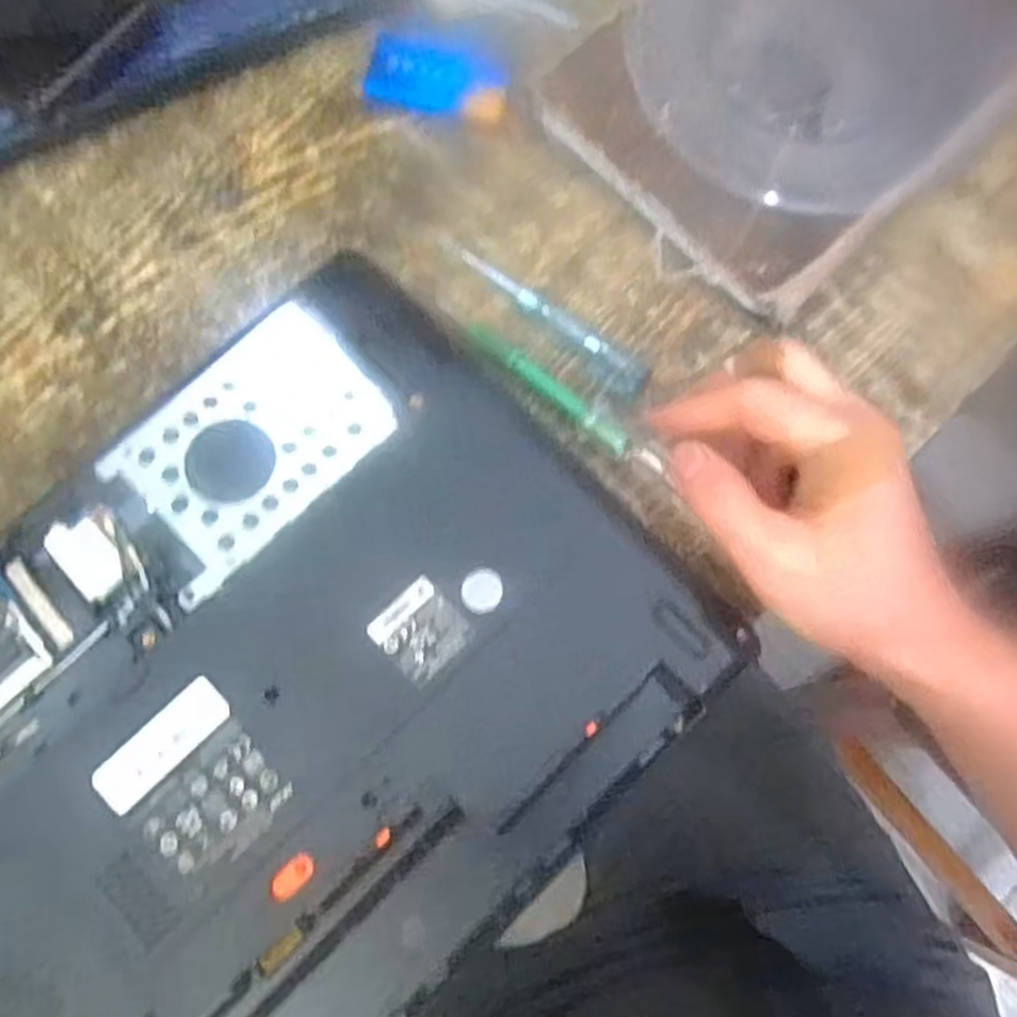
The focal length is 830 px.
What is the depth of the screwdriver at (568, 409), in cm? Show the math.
Opposite edges: (466, 328), (665, 473)
Actual size across the line of sight: about 10.4 cm
Size in the image = sqrt((665 - 466)^2 + (473 - 328)^2) = 246 px
Depth = focal length * actual size / size in the image = 830 * 10.4 / 246 = 35.1 cm
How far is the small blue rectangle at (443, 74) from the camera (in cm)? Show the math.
Opposite edges: (366, 68), (507, 86)
Actual size across the line of sight: about 6.7 cm
Size in the image = sqrt((507 - 366)^2 + (86 - 68)^2) = 142 px
Depth = focal length * actual size / size in the image = 830 * 6.7 / 142 = 39.2 cm
